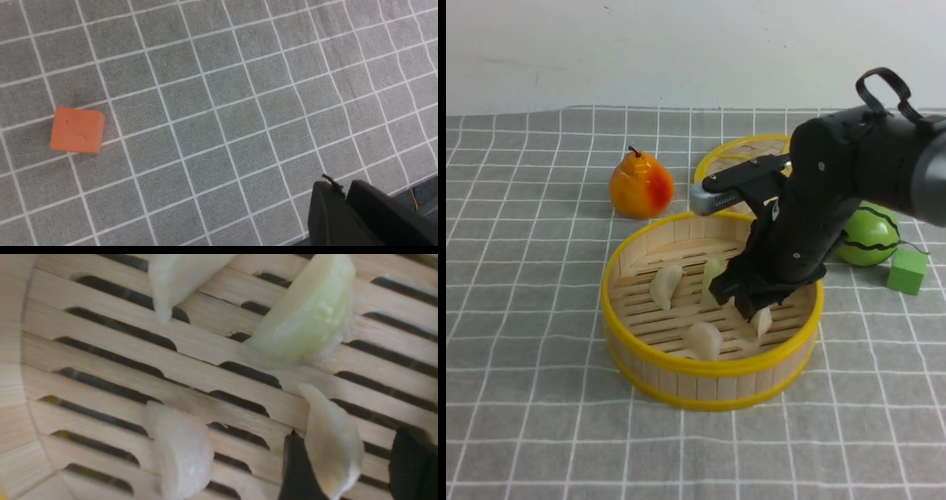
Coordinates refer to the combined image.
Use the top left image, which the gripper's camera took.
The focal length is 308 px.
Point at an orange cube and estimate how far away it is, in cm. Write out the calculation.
Location: (77, 131)
Opposite edges: (75, 152), (80, 109)
Apparent span = √((80 - 75)² + (152 - 109)²) = 43 px
Actual span ≈ 3.6 cm
Distance = focal length · actual span / apparent span = 308 · 3.6 / 43 = 25.8 cm
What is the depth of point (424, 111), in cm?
40.1
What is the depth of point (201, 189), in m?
0.32
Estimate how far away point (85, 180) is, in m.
0.29
